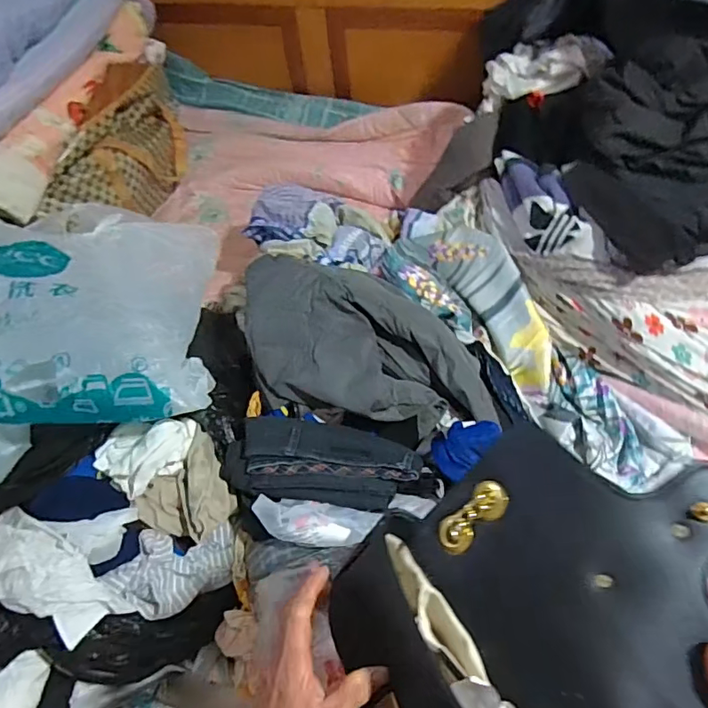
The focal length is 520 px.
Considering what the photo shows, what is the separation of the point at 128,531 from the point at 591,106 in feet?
3.258

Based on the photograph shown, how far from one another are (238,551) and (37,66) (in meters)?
1.045

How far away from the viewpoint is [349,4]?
160.1 centimetres

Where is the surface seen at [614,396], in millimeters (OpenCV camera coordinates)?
(468, 79, 917)

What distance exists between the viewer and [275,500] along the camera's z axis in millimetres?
720

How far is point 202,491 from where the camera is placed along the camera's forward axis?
73.1cm

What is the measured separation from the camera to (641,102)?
83.8 cm

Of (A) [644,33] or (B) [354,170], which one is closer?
(A) [644,33]

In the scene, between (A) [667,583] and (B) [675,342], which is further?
(B) [675,342]

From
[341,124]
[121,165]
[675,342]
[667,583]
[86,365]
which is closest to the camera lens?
[667,583]

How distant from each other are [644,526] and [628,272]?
0.679 metres

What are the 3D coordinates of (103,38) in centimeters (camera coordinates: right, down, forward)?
(-56.7, -70.7, 128.2)

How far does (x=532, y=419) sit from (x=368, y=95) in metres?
1.292

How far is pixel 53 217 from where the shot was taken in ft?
3.844

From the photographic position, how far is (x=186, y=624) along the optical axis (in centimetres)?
70.9

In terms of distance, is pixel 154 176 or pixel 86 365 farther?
pixel 154 176

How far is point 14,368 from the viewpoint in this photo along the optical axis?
67.4 cm

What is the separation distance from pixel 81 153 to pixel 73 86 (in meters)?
0.137

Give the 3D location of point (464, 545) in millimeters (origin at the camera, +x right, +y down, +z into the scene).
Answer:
(76, 132, 343)

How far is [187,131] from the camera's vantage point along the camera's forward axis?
1.700 metres

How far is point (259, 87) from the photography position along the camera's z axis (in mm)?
1802

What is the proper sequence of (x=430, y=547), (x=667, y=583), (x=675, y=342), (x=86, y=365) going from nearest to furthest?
(x=667, y=583)
(x=430, y=547)
(x=86, y=365)
(x=675, y=342)

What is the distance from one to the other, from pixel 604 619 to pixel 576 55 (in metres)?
1.014
